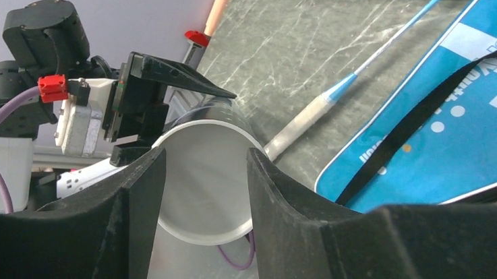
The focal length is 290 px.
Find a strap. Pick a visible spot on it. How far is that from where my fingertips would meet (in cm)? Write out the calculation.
Where the fingertips would meet: pixel (204, 152), depth ≈ 14.9 cm
Strap: pixel (424, 110), depth ≈ 32.5 cm
Forward = object depth − fingertip depth = 32.5 − 14.9 = 17.6 cm
Right of the fingertips ≈ 23.9 cm
Down from the fingertips ≈ -2.5 cm
Straight-line distance = √(forward² + right² + down²) = √(17.6² + 23.9² + (-2.5)²) = 29.8 cm
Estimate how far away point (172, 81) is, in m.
0.30
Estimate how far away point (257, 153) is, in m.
0.13
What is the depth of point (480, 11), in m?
0.30
